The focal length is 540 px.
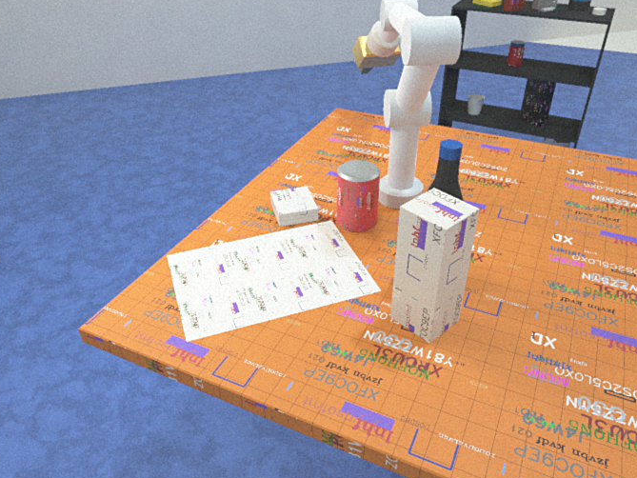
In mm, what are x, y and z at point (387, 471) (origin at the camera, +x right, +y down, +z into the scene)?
(180, 612, 1440)

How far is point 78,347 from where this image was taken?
181.4 cm

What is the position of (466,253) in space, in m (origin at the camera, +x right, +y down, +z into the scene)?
(0.191, 0.019, 0.702)

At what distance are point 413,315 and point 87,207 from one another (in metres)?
2.167

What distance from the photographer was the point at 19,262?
7.194 ft

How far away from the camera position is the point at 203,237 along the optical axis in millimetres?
958

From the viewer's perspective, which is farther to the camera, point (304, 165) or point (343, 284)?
point (304, 165)

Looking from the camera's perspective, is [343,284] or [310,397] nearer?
[310,397]

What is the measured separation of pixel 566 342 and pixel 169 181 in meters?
2.294

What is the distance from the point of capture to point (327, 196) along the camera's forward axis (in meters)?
1.067

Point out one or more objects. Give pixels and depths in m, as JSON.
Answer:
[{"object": "can", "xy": [357, 195], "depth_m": 0.916}, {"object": "box", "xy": [432, 262], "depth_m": 0.676}]

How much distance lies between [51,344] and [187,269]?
1199mm

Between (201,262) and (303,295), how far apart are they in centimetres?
19.0

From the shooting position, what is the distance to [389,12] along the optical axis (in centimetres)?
114.1

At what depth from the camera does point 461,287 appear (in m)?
0.738

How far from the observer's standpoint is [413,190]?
1013mm

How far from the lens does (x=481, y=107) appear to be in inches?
105.25

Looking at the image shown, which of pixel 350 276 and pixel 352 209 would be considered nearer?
pixel 350 276
